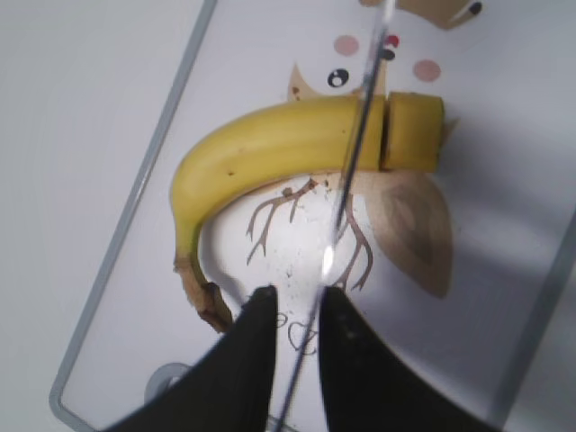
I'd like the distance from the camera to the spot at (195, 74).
The depth is 0.254 m.
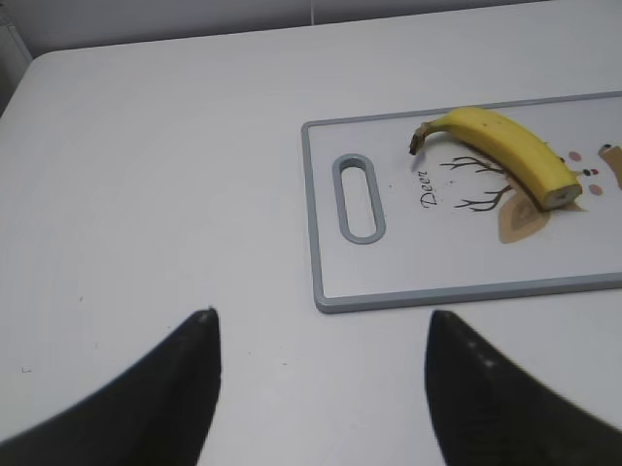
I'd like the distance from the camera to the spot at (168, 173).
The depth is 0.486 m.
